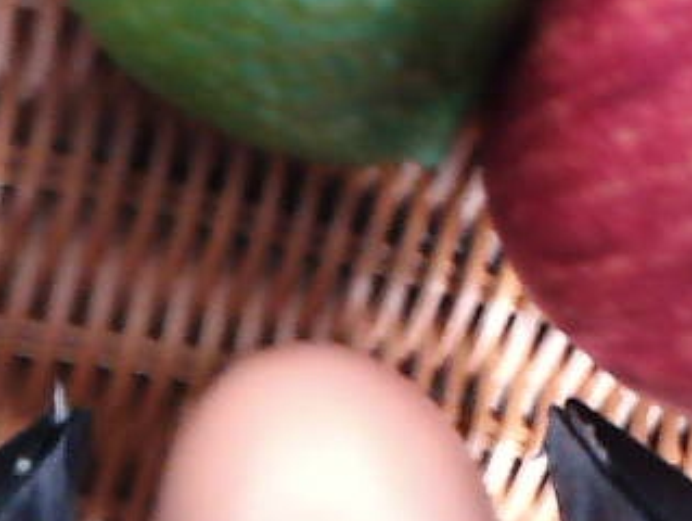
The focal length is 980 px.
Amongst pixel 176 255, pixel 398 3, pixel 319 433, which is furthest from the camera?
pixel 176 255

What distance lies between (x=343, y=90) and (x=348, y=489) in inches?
1.68

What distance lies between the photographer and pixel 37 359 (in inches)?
5.18

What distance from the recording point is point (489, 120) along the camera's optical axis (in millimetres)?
112

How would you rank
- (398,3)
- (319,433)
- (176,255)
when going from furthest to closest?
1. (176,255)
2. (319,433)
3. (398,3)

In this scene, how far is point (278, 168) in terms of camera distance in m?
0.135

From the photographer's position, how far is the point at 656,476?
0.106 m

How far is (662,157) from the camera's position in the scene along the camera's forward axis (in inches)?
3.35

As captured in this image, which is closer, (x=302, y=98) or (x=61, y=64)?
(x=302, y=98)

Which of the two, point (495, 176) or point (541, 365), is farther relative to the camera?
point (541, 365)

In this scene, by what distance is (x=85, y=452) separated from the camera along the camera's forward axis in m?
0.126

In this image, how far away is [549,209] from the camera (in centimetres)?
10.2

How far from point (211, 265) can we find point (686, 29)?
74mm

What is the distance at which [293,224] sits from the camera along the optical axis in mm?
137

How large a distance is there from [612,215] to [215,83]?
0.039 metres

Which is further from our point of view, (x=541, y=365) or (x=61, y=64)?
(x=541, y=365)

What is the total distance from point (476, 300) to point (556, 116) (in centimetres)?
5.8

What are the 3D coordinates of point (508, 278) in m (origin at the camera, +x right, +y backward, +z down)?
(0.024, -0.145, 0.003)

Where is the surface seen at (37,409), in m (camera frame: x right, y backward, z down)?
(-0.041, -0.133, 0.020)

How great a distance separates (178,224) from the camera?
0.436 feet

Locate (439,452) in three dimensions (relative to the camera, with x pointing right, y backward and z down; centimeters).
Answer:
(1.1, -11.4, 2.2)

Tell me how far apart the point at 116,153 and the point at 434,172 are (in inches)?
1.74
